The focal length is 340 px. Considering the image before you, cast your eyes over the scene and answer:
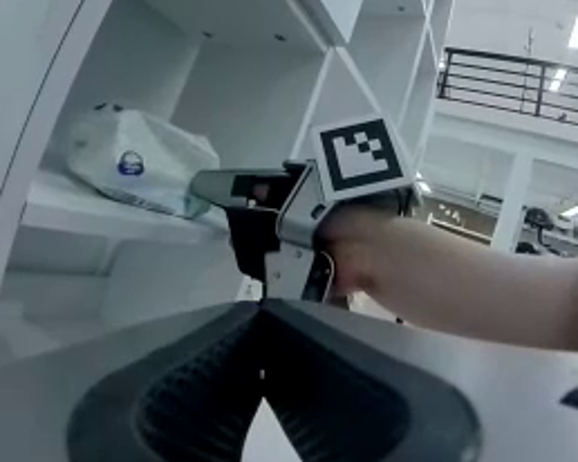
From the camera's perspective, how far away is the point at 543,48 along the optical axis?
408.0 cm

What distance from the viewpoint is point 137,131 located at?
0.815ft

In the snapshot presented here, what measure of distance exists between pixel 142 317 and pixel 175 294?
0.07 metres

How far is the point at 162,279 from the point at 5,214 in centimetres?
30.7

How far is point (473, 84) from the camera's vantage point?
13.978ft

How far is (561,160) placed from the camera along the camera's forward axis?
3443mm

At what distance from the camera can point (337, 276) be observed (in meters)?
0.27

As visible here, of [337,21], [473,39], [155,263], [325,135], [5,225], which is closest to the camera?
[5,225]

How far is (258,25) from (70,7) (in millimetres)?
255

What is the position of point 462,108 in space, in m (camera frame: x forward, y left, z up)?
(3.846, -2.211, 1.405)

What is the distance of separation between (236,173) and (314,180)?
77 mm

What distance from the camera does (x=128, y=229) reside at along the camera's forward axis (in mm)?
233

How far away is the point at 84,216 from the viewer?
0.649 feet

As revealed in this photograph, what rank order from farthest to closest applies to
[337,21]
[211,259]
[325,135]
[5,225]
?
[211,259], [337,21], [325,135], [5,225]

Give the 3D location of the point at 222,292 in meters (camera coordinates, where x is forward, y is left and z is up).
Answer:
(0.405, 0.076, -0.074)

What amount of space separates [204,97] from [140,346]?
43.1cm

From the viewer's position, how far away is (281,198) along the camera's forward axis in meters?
0.28

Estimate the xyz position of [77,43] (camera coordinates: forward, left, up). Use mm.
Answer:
(142, 116, 96)

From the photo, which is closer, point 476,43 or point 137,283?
point 137,283

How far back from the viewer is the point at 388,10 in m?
0.70

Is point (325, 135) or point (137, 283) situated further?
point (137, 283)

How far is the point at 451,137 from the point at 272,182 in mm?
4395

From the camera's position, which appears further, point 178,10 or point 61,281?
point 61,281
